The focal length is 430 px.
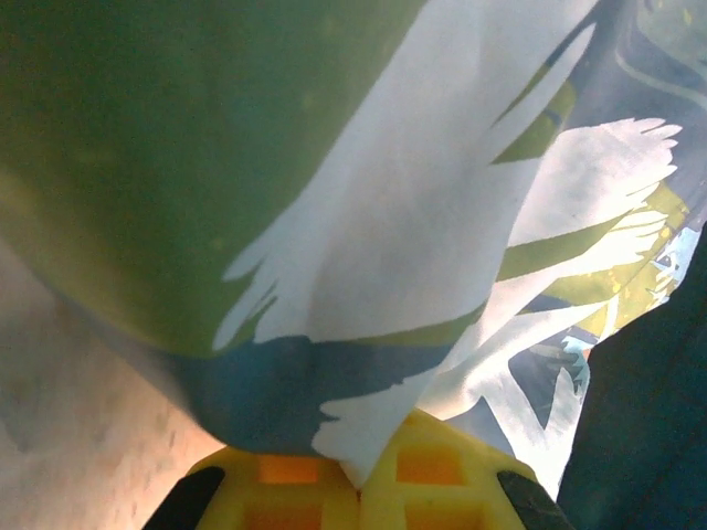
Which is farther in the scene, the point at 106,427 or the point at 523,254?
the point at 523,254

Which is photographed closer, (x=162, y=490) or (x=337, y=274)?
(x=337, y=274)

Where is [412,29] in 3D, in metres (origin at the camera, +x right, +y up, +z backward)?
(0.009, 0.034, -0.062)

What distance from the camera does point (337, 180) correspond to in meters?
0.062

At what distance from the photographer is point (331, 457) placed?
0.212 ft

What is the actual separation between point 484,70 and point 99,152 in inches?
2.24

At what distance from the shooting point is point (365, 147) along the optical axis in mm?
63

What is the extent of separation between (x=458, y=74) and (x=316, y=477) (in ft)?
0.213

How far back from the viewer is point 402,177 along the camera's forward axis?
6.6 cm

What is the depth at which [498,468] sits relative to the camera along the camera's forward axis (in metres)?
0.063

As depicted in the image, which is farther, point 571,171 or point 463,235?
point 571,171

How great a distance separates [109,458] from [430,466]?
2.17 inches

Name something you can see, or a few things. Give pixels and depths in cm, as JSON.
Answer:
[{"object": "t-shirt", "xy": [365, 221], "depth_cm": 6.5}]

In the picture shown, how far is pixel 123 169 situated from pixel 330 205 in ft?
0.088

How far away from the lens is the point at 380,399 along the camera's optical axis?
0.067 metres

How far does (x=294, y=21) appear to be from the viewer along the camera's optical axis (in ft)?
0.173

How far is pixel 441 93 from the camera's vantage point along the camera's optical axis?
0.067 meters

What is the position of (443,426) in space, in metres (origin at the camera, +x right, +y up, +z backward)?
(0.016, -0.029, -0.076)
